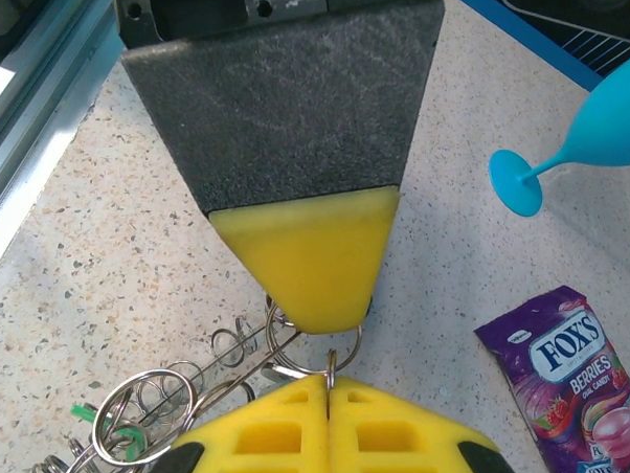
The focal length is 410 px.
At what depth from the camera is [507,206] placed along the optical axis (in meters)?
0.40

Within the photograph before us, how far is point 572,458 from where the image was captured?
0.947 feet

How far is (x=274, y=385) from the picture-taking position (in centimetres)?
23.9

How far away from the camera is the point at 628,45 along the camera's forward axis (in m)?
0.58

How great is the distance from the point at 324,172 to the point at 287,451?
0.05 meters

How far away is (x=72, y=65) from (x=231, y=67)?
24.5cm

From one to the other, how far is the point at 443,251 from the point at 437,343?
0.254 ft

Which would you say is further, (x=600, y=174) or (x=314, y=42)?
(x=600, y=174)

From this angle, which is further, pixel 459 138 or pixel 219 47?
pixel 459 138

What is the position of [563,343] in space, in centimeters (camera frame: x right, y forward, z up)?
(20.1, 32.3, -8.7)

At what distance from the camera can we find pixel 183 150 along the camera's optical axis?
0.07m

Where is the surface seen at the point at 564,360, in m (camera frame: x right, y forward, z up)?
(0.197, 0.315, -0.098)

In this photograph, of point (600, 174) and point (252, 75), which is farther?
point (600, 174)

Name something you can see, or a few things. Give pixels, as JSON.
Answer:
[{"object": "keyring", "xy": [159, 402]}]

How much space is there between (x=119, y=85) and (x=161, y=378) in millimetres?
182

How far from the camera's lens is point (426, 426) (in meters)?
0.07

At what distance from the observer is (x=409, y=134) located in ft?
0.23

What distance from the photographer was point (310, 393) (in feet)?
0.26
